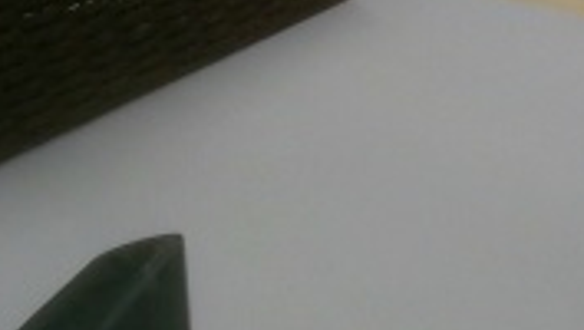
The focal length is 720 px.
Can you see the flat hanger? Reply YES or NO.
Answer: NO
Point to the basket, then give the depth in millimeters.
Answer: (14, 14), 422 millimeters
